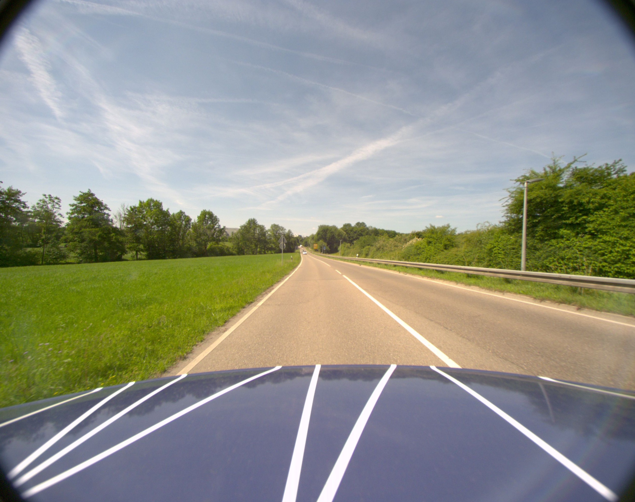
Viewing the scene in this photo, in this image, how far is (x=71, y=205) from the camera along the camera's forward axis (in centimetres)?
4714

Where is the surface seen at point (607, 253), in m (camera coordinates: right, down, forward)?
(11.02, -0.01, 8.52)

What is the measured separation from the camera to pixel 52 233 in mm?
42515

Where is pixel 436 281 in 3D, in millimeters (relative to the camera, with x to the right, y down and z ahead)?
(5919, 1419, 11236)

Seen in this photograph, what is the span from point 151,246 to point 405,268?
232 feet

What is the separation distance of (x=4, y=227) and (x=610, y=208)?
68882mm

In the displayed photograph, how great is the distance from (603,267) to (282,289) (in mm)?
12600

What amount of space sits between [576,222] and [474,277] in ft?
16.1

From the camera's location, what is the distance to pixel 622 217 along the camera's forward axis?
8.11m

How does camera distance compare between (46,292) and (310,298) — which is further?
(46,292)

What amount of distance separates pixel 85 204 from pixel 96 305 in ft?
206

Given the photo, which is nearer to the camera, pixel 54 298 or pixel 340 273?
pixel 54 298

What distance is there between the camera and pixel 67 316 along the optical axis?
18.8 feet

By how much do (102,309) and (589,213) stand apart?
59.5ft

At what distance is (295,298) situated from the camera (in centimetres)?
806

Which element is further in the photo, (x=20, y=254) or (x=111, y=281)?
(x=20, y=254)

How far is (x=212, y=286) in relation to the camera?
34.4 ft

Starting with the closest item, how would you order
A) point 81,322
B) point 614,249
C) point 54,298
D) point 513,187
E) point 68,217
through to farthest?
point 81,322 < point 54,298 < point 614,249 < point 513,187 < point 68,217

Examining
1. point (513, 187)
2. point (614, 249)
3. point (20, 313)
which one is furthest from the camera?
point (513, 187)

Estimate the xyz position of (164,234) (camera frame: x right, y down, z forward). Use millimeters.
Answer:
(-49504, -6145, 71291)

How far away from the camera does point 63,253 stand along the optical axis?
4344cm

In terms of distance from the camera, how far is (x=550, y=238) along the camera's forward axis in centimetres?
1066

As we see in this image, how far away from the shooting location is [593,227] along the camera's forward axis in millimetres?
9009
